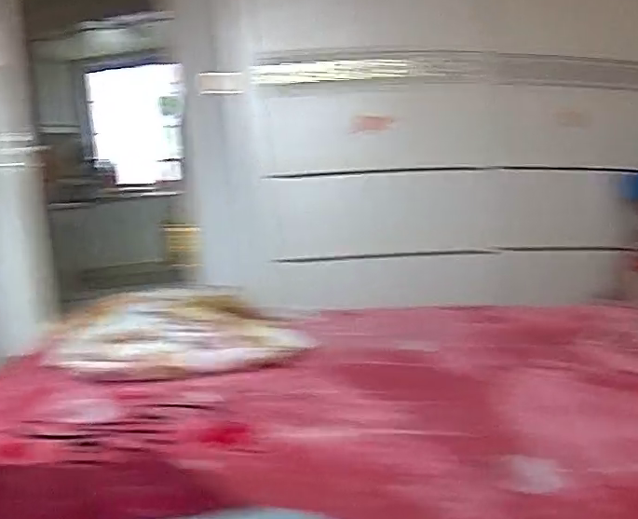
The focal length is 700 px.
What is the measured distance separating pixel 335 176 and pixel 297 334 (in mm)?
1387

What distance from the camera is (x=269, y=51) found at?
2341mm

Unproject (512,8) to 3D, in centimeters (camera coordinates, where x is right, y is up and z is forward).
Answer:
(70.5, 91.4, 231.2)

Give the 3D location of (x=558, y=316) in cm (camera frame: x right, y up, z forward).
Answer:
(48.4, -9.5, 134.4)

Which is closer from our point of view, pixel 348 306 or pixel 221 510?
pixel 221 510

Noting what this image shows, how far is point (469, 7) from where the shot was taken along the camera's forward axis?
90.94 inches

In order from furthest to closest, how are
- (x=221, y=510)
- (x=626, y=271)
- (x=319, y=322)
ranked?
(x=626, y=271) → (x=319, y=322) → (x=221, y=510)

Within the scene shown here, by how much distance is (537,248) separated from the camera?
2.40m

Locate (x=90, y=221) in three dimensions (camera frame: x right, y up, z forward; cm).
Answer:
(-101.4, 19.4, 302.4)

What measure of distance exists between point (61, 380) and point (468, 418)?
595 millimetres

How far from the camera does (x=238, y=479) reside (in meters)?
0.62

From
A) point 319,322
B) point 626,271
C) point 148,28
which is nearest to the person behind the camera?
point 319,322

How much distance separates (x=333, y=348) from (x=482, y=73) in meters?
1.56

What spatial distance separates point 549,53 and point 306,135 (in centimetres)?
93.0

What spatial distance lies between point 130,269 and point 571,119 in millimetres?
1951

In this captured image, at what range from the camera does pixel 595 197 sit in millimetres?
2382

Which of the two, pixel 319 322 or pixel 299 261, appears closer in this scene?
pixel 319 322

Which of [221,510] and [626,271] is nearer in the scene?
[221,510]

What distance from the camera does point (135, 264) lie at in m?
3.04

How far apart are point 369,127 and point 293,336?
144.3 centimetres

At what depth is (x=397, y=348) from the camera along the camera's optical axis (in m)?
1.10

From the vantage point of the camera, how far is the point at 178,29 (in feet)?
8.77

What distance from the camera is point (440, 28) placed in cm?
232.0
